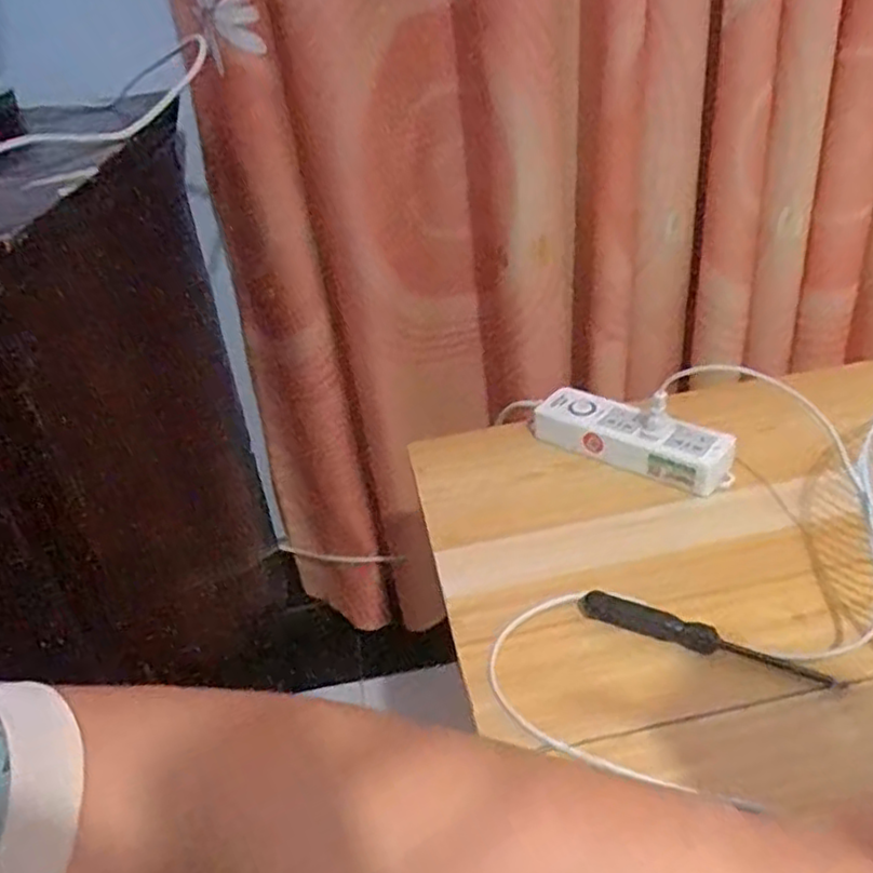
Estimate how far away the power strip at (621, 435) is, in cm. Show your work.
Opposite edges: (539, 403), (732, 468)
Actual size across the line of sight ≈ 17.6 cm
Apparent size = √((732 − 539)² + (468 − 403)²) = 204 px
Focal length ≈ 740 px
Depth = focal length × actual size ÷ apparent size = 740 × 17.6 ÷ 204 = 63.8 cm
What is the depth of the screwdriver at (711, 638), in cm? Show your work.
Opposite edges: (579, 598), (844, 685)
Actual size across the line of sight ≈ 18.0 cm
Apparent size = √((844 − 579)² + (685 − 598)²) = 279 px
Depth = focal length × actual size ÷ apparent size = 740 × 18.0 ÷ 279 = 47.7 cm
